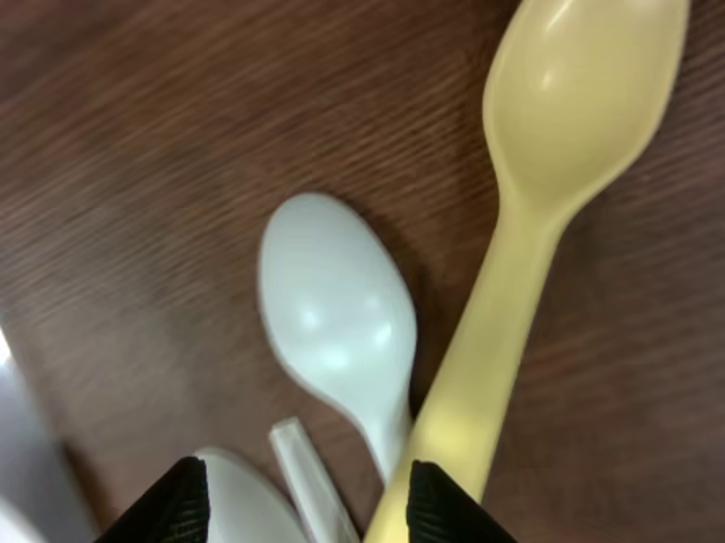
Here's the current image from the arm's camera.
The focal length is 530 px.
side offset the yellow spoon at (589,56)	5.8 cm to the right
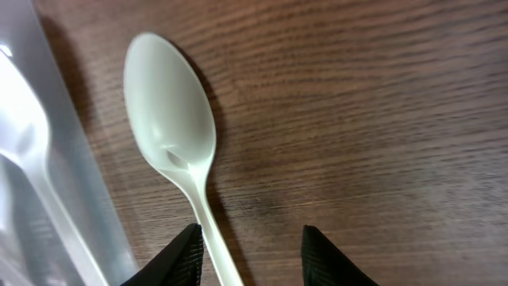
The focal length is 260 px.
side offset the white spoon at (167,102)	3.4 cm to the left
